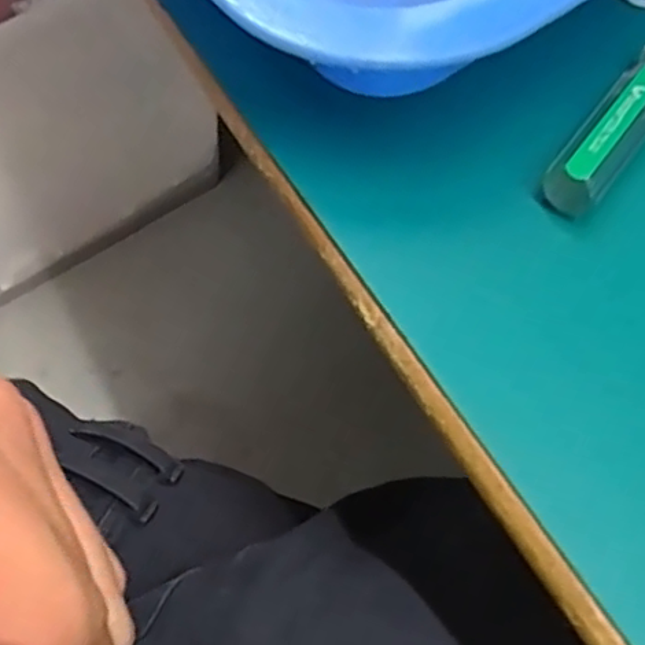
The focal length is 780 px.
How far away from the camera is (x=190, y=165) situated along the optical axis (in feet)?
3.818

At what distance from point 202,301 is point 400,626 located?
102.9 cm

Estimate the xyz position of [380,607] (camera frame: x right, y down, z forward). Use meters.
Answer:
(0.018, 0.087, 0.231)

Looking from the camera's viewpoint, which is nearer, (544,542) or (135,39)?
(544,542)

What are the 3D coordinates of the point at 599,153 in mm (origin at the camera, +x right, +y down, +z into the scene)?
(65, -40, 187)

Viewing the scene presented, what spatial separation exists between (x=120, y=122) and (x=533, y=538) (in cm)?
112.8

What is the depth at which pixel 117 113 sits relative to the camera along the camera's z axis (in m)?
1.171

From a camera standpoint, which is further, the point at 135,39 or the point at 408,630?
the point at 135,39

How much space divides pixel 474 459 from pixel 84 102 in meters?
1.142

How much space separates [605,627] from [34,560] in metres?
0.107

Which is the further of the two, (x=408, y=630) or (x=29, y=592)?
(x=408, y=630)

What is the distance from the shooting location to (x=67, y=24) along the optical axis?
1134 mm

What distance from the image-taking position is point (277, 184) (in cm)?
20.8

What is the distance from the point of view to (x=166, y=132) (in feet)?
3.802

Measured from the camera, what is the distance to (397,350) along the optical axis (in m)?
0.181

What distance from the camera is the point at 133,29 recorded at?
1115 millimetres

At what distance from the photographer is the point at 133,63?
3.729 feet

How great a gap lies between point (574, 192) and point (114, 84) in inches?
42.62

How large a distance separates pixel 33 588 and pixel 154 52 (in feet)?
3.592

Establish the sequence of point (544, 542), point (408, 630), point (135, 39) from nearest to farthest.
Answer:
point (544, 542)
point (408, 630)
point (135, 39)

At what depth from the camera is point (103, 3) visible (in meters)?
1.115

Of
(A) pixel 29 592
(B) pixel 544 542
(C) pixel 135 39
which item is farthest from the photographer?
(C) pixel 135 39

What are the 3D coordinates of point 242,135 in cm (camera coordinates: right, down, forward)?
(-2.2, -5.1, 21.8)
